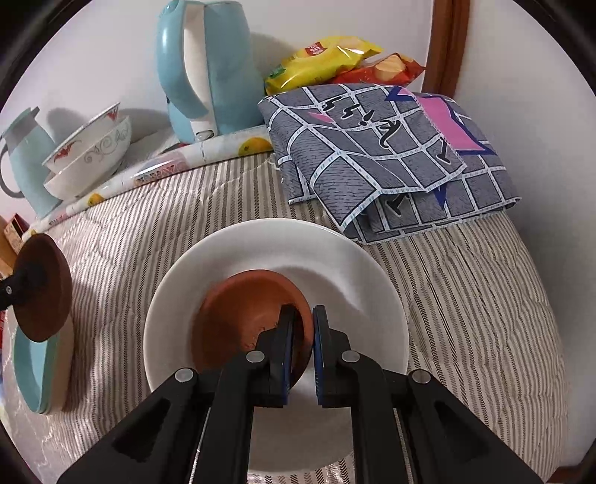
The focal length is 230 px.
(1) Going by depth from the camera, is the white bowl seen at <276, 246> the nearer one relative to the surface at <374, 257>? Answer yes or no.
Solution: Yes
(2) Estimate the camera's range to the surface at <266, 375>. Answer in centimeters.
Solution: 7
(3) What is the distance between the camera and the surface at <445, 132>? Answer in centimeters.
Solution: 19
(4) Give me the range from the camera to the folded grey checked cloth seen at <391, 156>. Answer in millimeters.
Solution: 186
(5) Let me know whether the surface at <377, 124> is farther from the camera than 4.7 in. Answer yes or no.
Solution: Yes
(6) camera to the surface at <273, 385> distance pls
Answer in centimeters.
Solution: 7
